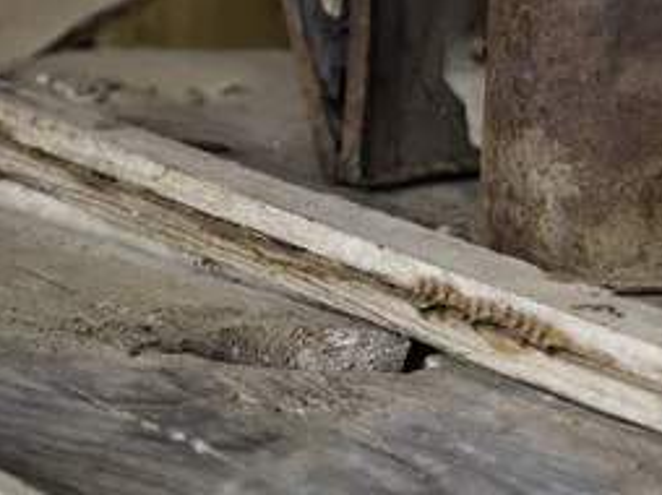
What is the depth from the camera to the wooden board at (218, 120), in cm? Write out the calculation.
Edge pixels: (19, 67), (479, 231)
Actual size parallel to the image plane ≈ 20.9 cm
Apparent size = √((479 - 19)² + (231 - 67)²) = 488 px
Focal length ≈ 2590 px
Depth = focal length × actual size / apparent size = 2590 × 20.9 / 488 = 110.9 cm
